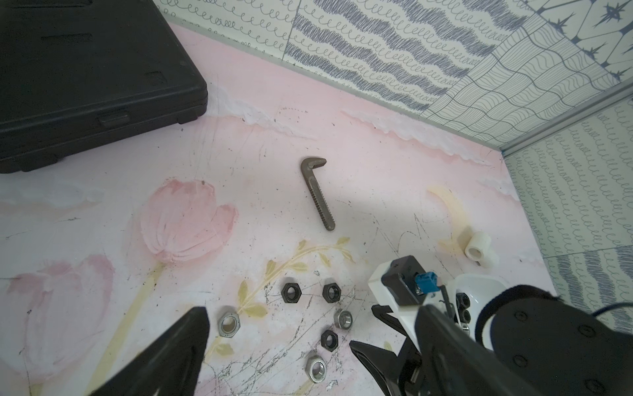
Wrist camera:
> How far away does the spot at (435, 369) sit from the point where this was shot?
3.4 in or so.
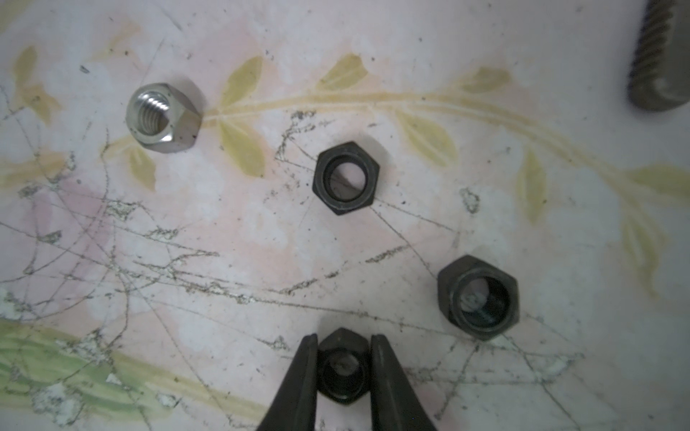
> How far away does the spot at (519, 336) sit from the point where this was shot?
3.6 in or so.
